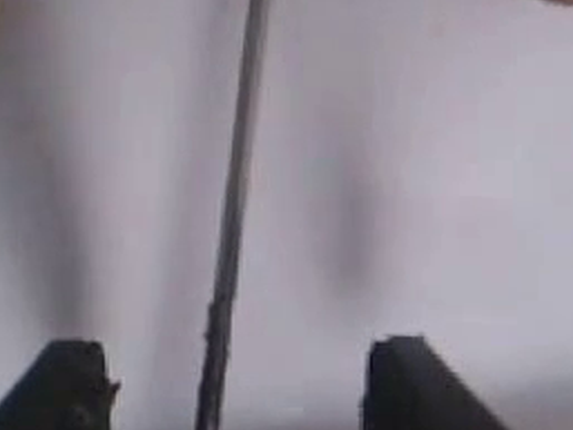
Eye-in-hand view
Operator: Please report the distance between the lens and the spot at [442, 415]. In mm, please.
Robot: ~100 millimeters
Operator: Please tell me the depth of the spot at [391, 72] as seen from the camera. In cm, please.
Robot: ~13 centimeters
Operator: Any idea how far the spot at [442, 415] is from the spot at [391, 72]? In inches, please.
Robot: ~2 inches
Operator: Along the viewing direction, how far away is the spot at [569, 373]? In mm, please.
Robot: ~141 millimeters
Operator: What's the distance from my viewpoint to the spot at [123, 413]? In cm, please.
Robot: ~14 centimeters
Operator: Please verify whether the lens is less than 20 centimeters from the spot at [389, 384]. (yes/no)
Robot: yes
